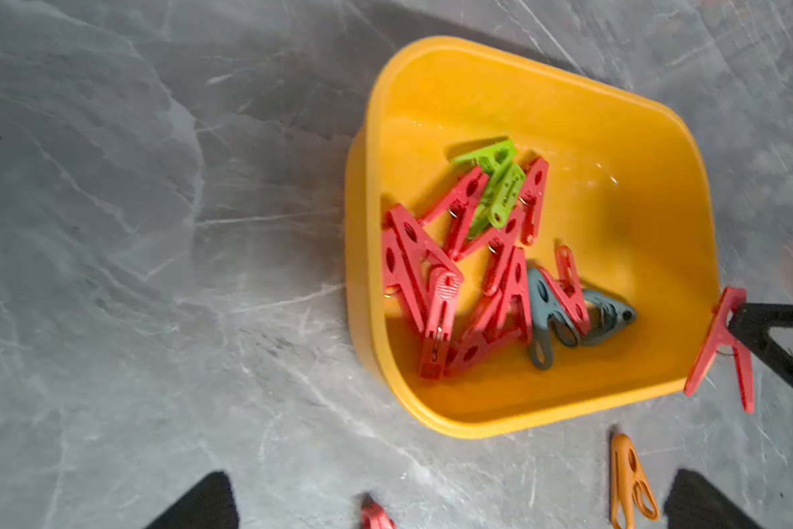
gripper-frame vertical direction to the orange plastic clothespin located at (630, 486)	down
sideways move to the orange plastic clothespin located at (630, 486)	113 millimetres to the right
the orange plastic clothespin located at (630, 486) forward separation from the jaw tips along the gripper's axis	134 millimetres
